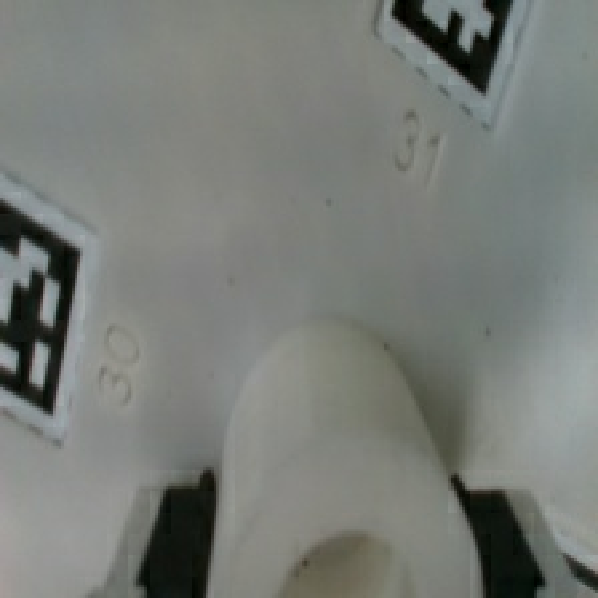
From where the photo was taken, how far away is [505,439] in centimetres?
9.3

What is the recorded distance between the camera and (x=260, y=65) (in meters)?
0.07

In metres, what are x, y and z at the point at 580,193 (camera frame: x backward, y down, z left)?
(-0.085, -0.011, -0.055)

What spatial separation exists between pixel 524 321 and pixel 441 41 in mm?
38

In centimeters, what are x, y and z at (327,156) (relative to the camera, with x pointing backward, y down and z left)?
(-7.7, -1.4, -0.4)

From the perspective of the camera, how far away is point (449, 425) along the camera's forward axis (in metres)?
0.09

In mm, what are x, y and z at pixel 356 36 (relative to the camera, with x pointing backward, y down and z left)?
(-76, -26, -10)

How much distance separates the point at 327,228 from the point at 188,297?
0.091 ft

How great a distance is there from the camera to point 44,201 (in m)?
0.07

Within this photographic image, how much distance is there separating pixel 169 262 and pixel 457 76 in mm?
57

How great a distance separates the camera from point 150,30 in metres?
0.07

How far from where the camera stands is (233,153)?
0.08 meters

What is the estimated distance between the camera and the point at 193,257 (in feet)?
0.26

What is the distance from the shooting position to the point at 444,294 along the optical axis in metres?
0.09

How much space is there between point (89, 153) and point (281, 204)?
1.35 inches

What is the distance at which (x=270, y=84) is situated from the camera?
0.249 feet

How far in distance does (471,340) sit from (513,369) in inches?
0.42

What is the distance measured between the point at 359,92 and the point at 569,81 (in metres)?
0.04
